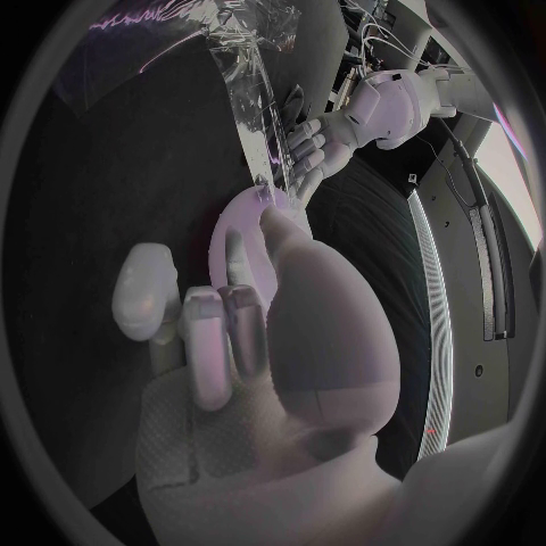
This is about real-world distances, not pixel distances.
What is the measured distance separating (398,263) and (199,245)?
1.67 metres

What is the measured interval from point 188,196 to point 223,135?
2.73 inches

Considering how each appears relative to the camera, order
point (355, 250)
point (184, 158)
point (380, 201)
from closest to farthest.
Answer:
point (184, 158) → point (355, 250) → point (380, 201)

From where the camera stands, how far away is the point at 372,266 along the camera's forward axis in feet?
3.45

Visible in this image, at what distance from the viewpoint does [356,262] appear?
1.02 meters

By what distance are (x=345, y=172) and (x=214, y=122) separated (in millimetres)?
1992

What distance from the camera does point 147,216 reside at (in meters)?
0.11

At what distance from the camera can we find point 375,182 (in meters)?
1.80

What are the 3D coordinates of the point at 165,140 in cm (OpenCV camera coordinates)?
(-8.4, -8.6, 9.1)

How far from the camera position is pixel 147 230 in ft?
0.37

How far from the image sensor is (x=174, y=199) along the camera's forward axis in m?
0.13

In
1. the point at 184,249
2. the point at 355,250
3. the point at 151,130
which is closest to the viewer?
the point at 151,130

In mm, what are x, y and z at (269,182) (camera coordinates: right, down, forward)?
(1, -74, 148)

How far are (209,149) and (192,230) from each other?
80 mm

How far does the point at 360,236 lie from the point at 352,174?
96.0cm

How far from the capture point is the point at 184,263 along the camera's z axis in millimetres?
184

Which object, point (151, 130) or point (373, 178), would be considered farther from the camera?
point (373, 178)

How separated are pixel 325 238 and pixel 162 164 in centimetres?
109.4

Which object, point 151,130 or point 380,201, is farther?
point 380,201

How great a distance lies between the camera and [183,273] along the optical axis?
0.19 m

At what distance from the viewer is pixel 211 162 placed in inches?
5.91

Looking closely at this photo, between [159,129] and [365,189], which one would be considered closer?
[159,129]

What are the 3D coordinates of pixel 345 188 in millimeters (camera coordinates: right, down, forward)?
(836, -732, 1453)
